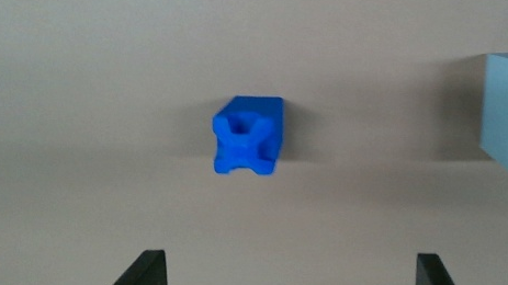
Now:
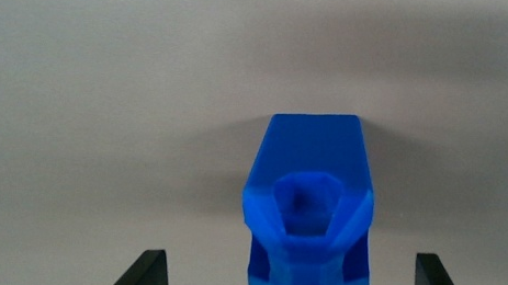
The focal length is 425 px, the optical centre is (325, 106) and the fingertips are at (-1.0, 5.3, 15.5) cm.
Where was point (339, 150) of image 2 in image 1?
[265, 108]
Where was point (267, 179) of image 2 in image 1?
[224, 113]
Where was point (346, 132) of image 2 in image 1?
[273, 104]
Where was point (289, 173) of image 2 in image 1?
[236, 112]
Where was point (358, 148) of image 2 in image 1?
[279, 110]
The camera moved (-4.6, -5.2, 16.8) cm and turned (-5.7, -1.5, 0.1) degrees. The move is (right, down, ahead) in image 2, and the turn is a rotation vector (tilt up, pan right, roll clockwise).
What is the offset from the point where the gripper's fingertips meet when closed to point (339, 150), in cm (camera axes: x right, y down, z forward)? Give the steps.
Match in image 1: (265, 108)
Lens distortion: small
Corrected for the turn = (265, 108) rotated by (5.7, 1.5, -0.1) degrees = (276, 66)
Parallax in y = 66 - 150 = -84 px
Pixels from centre = 66 - 106 = -40 px
Depth = (focal length * move down - pixels from centre * move ahead) / parallax = (425 * (-5.2) - (-40) * 16.8) / (-84) = (-2210 - (-672)) / (-84) = -1538 / (-84) = 18.3 cm
Right of the camera = (x - centre x) * depth / focal length = (339 - 325) * 18.3 / 425 = 0.6 cm
Down from the camera = (y - centre y) * depth / focal length = (150 - 106) * 18.3 / 425 = 1.9 cm
From the fingertips = (right, down, depth) - fingertips = (0.6, 1.9, 18.3) - (-1.0, 5.3, 15.5) = (1.6, -3.4, 2.8) cm
Between the fingers? no
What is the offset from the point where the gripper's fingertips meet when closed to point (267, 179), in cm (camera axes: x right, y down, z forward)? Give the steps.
Match in image 1: (224, 113)
Lens distortion: small
Corrected for the turn = (224, 113) rotated by (5.7, 1.5, -0.1) degrees = (235, 71)
Parallax in y = 71 - 179 = -108 px
Pixels from centre = 71 - 106 = -35 px
Depth = (focal length * move down - pixels from centre * move ahead) / parallax = (425 * (-5.2) - (-35) * 16.8) / (-108) = (-2210 - (-588)) / (-108) = -1622 / (-108) = 15.0 cm
Right of the camera = (x - centre x) * depth / focal length = (267 - 325) * 15.0 / 425 = -2.0 cm
Down from the camera = (y - centre y) * depth / focal length = (179 - 106) * 15.0 / 425 = 2.6 cm
From the fingertips = (right, down, depth) - fingertips = (-2.0, 2.6, 15.0) - (-1.0, 5.3, 15.5) = (-1.0, -2.7, -0.5) cm
Between the fingers? no
